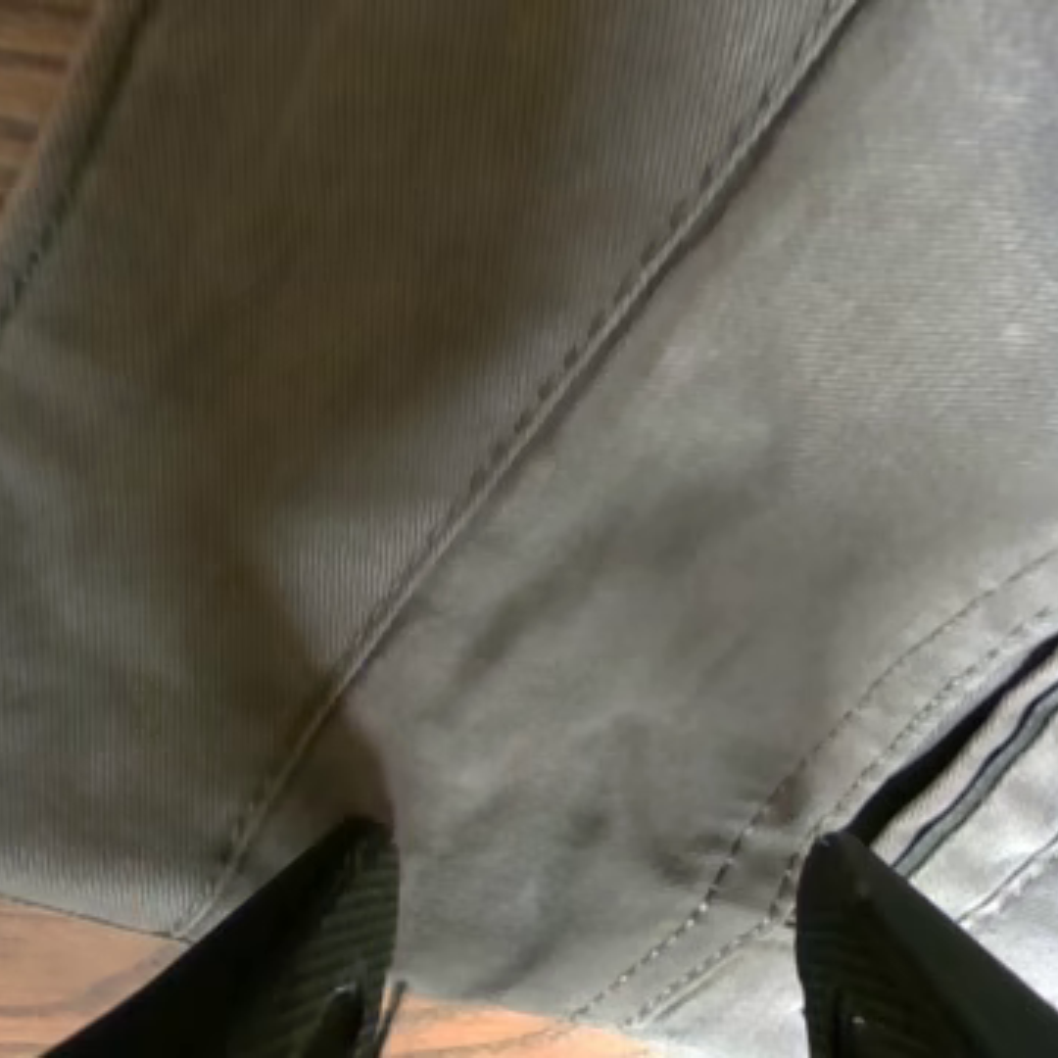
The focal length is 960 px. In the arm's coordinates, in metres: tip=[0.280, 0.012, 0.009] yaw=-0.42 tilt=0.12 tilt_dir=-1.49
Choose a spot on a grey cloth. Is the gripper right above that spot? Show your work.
Grey cloth: at (598, 377)
Going straight down, the gripper lands at: (589, 729)
Error right in the image ≈ 0.001 m
Error up in the image ≈ 0.043 m
Image right, in the arm's axes = (cos(yaw), sin(yaw)) = (cos(-0.42), sin(-0.42)) = (0.913, -0.408)
Image up, in the arm's axes = (-sin(yaw), cos(yaw)) = (0.408, 0.913)
Move = error right × image right + error up × image up = 0.001 × (0.913, -0.408) + 0.043 × (0.408, 0.913) = (0.018, 0.039) m
Target = tip + move = (0.280, 0.012) + (0.018, 0.039) = (0.298, 0.051) m
Distance to move = √(0.018² + 0.039²) = 0.043 m
Lined up (within 0.02 m)? 0.043 ≥ 0.02, so no
